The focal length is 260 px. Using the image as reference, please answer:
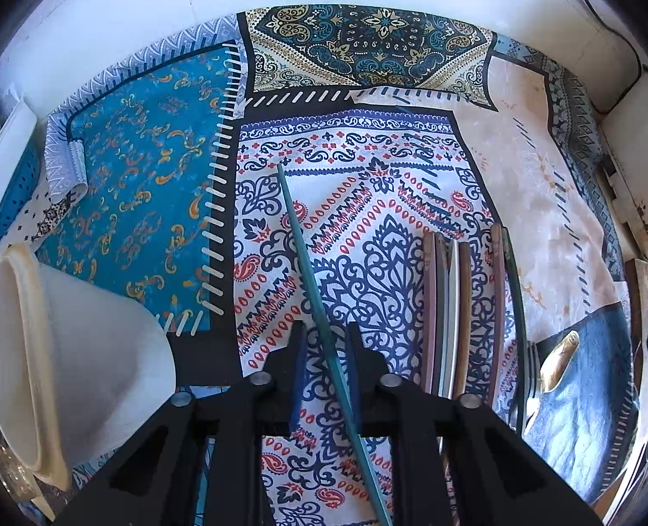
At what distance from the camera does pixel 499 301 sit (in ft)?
0.428

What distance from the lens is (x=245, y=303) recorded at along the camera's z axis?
12.9 cm

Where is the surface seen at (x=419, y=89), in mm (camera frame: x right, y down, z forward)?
(82, -150, 177)

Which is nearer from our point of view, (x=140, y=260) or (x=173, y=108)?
(x=140, y=260)

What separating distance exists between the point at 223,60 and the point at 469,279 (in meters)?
0.267

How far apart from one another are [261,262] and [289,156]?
71 millimetres

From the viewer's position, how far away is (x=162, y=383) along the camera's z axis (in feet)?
0.332

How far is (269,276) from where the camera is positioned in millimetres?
133

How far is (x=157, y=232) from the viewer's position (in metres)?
0.139

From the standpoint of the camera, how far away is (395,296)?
0.133 metres

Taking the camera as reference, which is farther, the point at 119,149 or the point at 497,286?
the point at 119,149

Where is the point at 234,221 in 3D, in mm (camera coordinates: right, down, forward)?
(-52, -24, 144)

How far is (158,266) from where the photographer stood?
13.3 centimetres

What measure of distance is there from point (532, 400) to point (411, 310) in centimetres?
11.4

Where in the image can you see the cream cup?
(73, 365)

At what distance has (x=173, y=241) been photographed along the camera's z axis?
13.8 cm

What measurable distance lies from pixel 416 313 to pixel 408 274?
0.022 m

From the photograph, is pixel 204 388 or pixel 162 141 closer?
pixel 204 388
